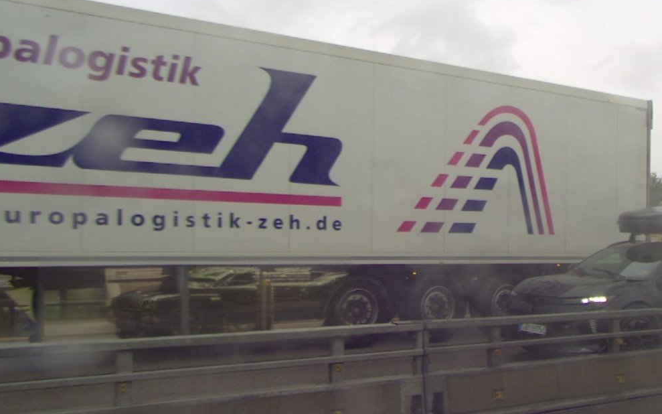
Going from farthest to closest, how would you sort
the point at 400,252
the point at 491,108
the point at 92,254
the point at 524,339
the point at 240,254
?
the point at 491,108 > the point at 400,252 > the point at 240,254 > the point at 92,254 > the point at 524,339

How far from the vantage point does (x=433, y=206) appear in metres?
9.78

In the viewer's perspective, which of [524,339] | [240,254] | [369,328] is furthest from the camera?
[240,254]

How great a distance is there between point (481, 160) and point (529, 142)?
972 mm

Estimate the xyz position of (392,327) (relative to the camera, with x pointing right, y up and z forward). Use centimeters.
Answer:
(50, -92, 520)

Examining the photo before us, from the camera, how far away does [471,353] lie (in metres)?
9.69

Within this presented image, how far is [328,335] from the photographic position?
4.98 meters

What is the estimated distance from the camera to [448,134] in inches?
384

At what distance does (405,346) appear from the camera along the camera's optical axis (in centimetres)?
523

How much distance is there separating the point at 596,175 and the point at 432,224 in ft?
11.1

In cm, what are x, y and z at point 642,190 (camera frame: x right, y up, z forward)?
(565, 30, 1139)

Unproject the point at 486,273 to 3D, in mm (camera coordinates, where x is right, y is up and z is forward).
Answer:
(2394, -981, 9867)

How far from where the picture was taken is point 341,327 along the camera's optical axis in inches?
197

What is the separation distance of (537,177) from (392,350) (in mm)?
5878

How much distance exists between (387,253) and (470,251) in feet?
4.69

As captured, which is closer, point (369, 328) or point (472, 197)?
point (369, 328)

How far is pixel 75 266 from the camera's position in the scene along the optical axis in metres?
7.81

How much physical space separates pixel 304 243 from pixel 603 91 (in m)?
6.03

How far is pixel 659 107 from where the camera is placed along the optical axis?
11696 millimetres

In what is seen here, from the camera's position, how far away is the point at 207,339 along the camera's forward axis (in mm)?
4647

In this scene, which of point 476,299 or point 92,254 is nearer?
point 92,254

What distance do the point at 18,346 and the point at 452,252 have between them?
6.65m

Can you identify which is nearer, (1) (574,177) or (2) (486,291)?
(2) (486,291)
